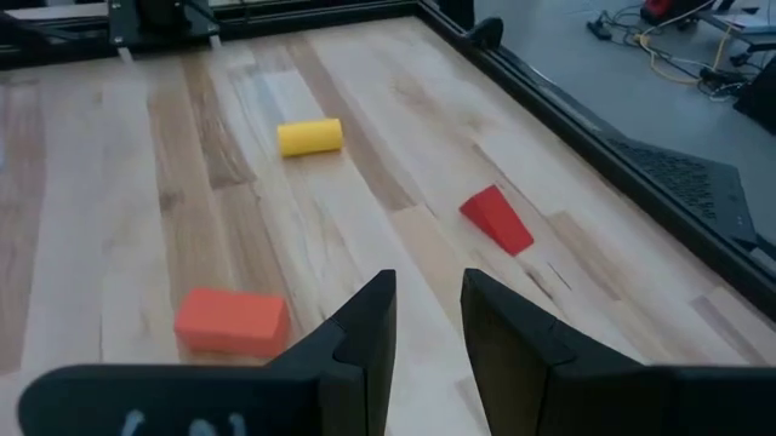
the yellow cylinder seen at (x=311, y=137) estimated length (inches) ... 2
